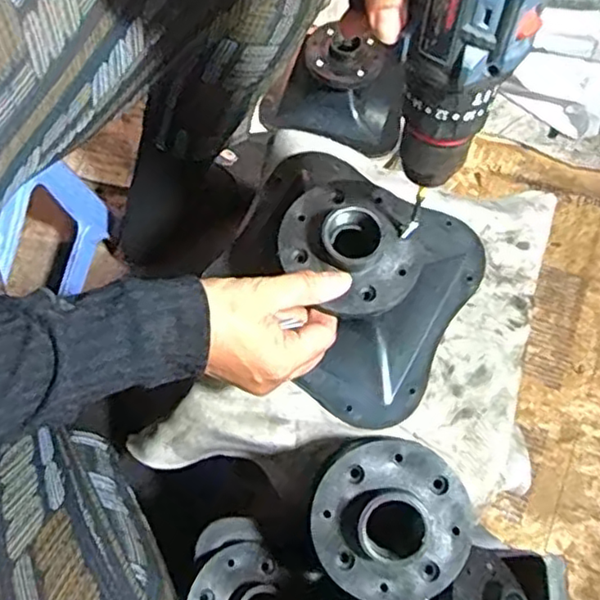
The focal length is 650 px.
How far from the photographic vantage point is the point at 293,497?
625 millimetres

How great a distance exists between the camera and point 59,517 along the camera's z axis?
13.59 inches

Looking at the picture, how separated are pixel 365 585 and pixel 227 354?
0.162 meters

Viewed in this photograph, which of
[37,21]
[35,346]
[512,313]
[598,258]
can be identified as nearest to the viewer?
[35,346]

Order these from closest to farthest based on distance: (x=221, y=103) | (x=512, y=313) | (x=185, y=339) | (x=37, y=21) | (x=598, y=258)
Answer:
(x=185, y=339) → (x=37, y=21) → (x=512, y=313) → (x=221, y=103) → (x=598, y=258)

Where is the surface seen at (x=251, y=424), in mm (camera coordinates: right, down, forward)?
(-34, 88, 459)

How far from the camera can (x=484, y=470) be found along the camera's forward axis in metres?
0.457

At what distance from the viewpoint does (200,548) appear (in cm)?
44.4

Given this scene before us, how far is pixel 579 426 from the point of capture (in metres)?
0.718

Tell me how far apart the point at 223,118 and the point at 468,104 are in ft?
1.106

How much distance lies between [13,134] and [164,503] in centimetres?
34.6

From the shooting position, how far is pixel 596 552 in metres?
0.678

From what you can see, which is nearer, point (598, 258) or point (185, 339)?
point (185, 339)

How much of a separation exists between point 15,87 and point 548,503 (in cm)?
64.3

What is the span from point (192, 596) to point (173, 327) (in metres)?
0.183

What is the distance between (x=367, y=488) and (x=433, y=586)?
6.9 cm

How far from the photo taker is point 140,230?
70.5 cm

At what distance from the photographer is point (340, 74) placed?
79.1cm

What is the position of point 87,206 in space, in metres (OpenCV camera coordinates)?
(-0.232, -0.102, 0.712)

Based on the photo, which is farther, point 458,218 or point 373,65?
point 373,65

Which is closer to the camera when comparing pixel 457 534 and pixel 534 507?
pixel 457 534

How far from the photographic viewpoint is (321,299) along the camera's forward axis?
408 millimetres

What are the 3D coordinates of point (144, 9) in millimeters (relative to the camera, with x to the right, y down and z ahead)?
(-110, -206, 464)
